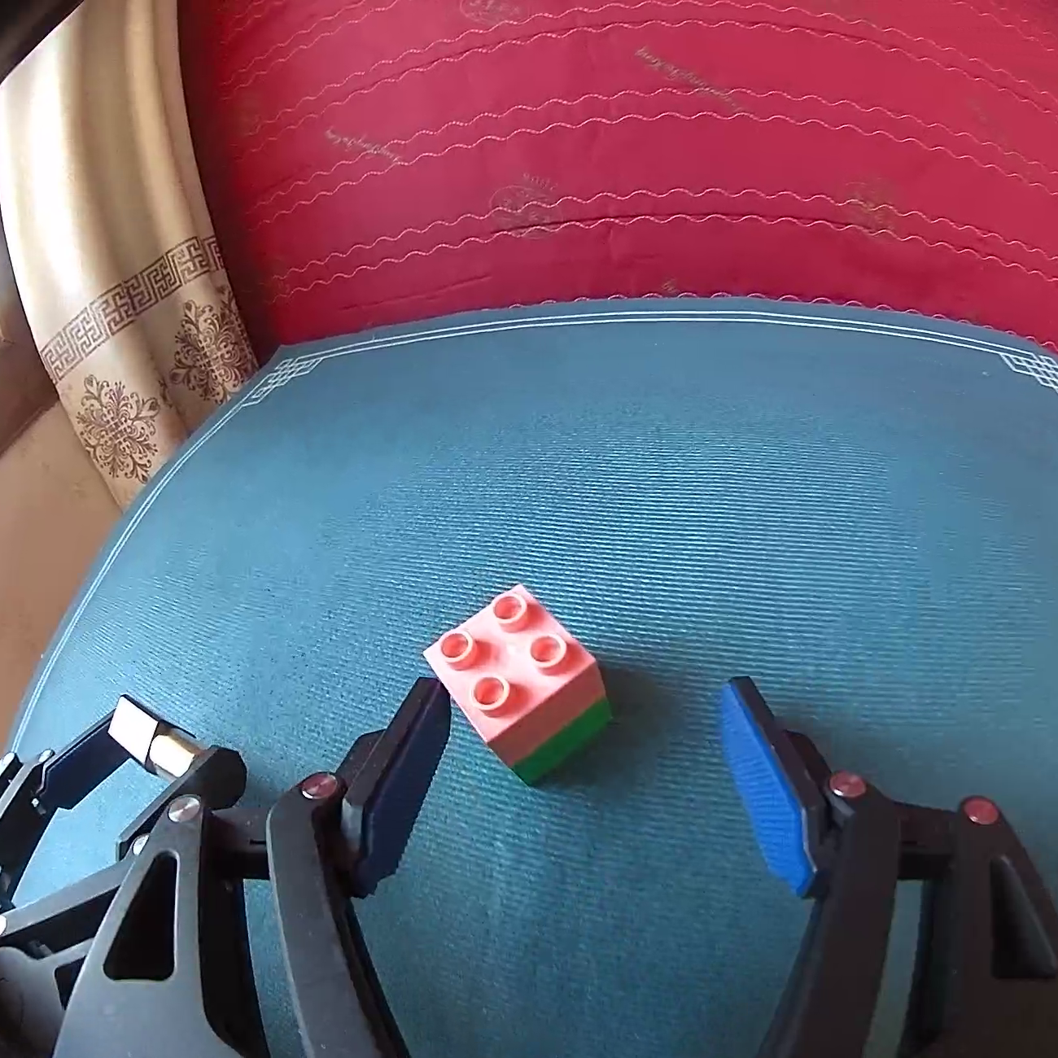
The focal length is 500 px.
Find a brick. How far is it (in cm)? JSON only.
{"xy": [523, 680], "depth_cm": 10.9}
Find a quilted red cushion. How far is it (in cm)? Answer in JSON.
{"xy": [674, 163], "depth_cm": 32.6}
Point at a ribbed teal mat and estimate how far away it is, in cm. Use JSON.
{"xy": [674, 489], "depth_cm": 20.4}
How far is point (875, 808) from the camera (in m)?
0.07
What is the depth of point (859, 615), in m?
0.15
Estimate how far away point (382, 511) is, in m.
0.22
